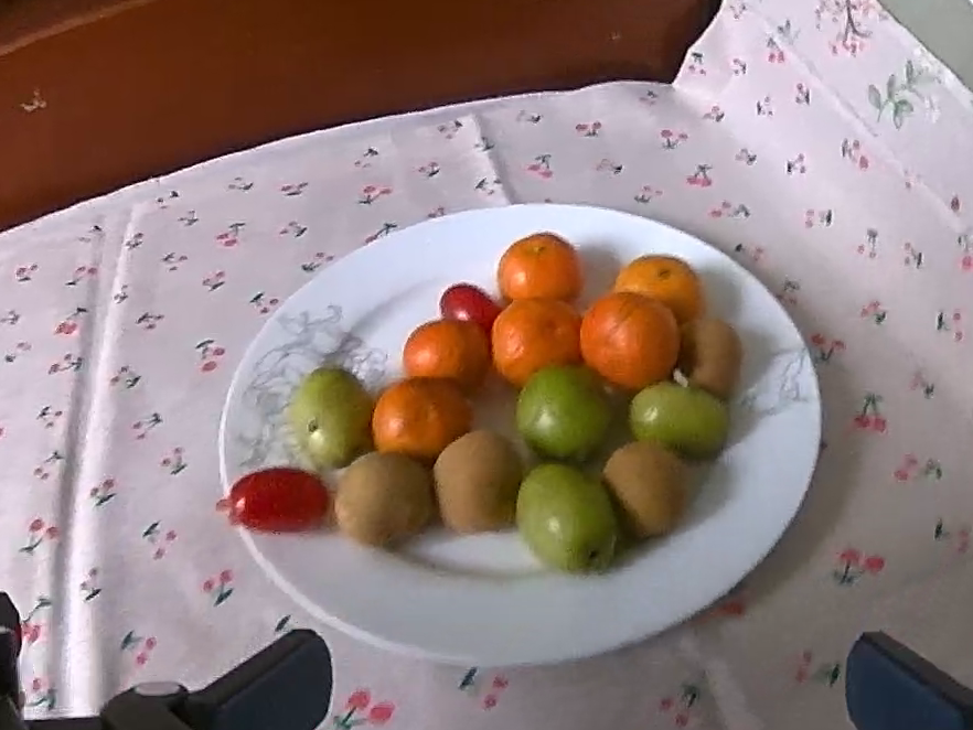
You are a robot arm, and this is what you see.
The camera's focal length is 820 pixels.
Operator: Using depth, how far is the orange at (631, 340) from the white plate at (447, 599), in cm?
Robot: Around 9.6 cm
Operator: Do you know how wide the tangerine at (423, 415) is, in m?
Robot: Around 0.030 m
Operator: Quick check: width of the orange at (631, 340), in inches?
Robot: Around 1.2 in
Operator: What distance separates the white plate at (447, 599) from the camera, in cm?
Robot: Around 22.8 cm
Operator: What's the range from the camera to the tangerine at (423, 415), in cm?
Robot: Around 24.6 cm
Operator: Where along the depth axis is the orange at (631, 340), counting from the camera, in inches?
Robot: Around 10.0 in
